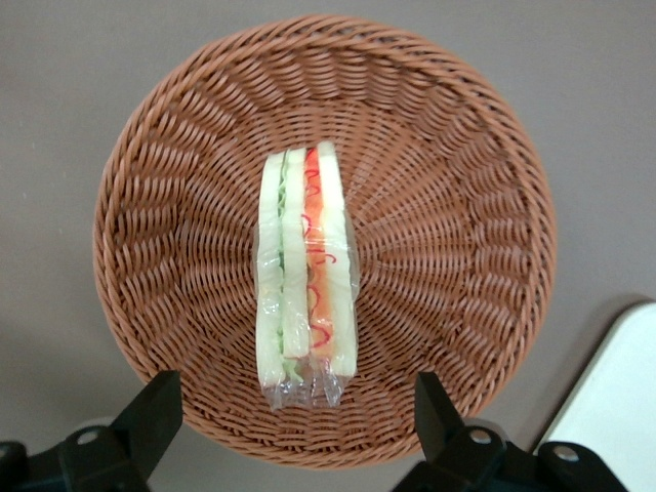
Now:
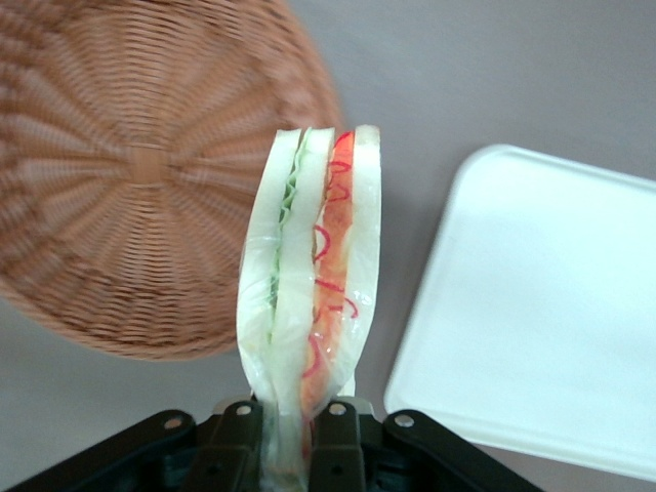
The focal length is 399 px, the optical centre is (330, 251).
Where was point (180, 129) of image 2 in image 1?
[362, 230]
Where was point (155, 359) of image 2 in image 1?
[285, 466]
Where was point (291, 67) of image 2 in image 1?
[516, 202]
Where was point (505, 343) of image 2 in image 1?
out of view
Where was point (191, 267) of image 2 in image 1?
hidden
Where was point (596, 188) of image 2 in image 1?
out of view
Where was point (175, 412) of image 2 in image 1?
on the gripper
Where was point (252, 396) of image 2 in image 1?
on the gripper
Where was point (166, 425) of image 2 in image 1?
on the gripper
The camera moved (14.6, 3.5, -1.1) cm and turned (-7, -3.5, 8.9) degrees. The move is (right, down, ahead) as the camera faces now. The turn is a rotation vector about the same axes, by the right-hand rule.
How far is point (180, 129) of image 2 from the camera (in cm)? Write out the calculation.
Match in image 1: (362, 230)
Lens distortion: small
With the camera's turn undone = (362, 230) rotated by (7, 3.5, -8.9) degrees = (380, 174)
Shift in x = 380 - 180 = 200 px
Pixels from centre = 380 - 330 = 50 px
Depth = (focal length · move right - pixels from centre · move ahead) / shift = (399 · 14.6 - 50 · (-1.1)) / 200 = (5825.4 - (-55)) / 200 = 5880.4 / 200 = 29.4 cm
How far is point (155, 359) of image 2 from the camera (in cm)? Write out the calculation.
Match in image 1: (285, 466)
Lens distortion: small
With the camera's turn undone = (285, 466) rotated by (7, 3.5, -8.9) degrees = (339, 409)
Shift in x = 339 - 155 = 184 px
Pixels from centre = 339 - 330 = 9 px
Depth = (focal length · move right - pixels from centre · move ahead) / shift = (399 · 14.6 - 9 · (-1.1)) / 184 = (5825.4 - (-9.9)) / 184 = 5835.3 / 184 = 31.7 cm
